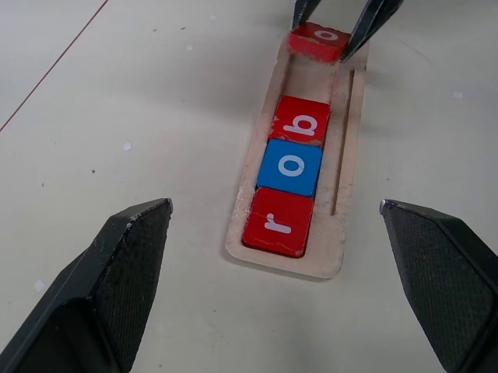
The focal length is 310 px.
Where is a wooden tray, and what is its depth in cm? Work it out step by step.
Position in the image: (348, 155)
Edge pixels: (252, 135), (354, 160)
Size in pixels = sqrt((354 - 252)**2 + (160 - 135)**2) = 105 px
Actual size ~ 6.0 cm
Distance from the camera = focal length * actual size / size in pixels = 310 * 6.0 / 105 = 17.7 cm
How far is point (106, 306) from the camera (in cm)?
6.1
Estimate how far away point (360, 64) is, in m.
0.20
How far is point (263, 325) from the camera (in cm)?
14.0
